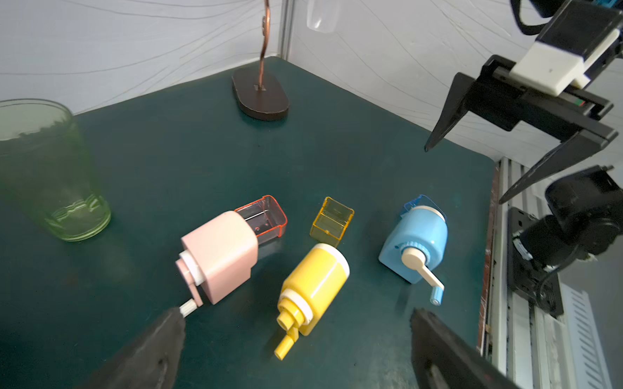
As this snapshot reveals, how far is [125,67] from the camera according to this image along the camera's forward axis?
443 mm

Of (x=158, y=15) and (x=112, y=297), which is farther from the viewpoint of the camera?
(x=158, y=15)

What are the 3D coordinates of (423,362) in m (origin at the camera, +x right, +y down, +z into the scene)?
(0.039, 0.056, 0.087)

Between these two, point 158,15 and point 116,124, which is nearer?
point 116,124

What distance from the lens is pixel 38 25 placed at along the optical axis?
1.061 ft

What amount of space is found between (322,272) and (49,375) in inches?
10.02

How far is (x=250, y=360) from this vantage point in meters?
0.239

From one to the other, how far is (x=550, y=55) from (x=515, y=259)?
0.338 m

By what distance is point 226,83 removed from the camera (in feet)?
1.934

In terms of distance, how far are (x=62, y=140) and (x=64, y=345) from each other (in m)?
0.180

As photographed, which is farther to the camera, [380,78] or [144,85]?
[380,78]

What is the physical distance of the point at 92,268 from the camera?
0.842ft

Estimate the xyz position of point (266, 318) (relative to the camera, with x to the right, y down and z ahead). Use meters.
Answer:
(-0.051, 0.131, 0.267)

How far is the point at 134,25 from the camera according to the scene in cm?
42.6

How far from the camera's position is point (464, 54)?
1.899 ft

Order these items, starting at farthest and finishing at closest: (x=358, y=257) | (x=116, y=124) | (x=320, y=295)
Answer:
(x=116, y=124)
(x=358, y=257)
(x=320, y=295)

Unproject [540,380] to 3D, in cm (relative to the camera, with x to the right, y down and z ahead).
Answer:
(27.1, 20.7, 30.0)

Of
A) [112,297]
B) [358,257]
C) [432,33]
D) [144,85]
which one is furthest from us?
[432,33]

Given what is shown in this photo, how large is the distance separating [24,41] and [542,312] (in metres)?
0.836

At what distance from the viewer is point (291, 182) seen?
41.4 centimetres

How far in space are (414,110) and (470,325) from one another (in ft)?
1.789

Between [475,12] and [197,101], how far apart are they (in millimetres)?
641

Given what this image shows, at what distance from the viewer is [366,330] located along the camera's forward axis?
28.5 cm
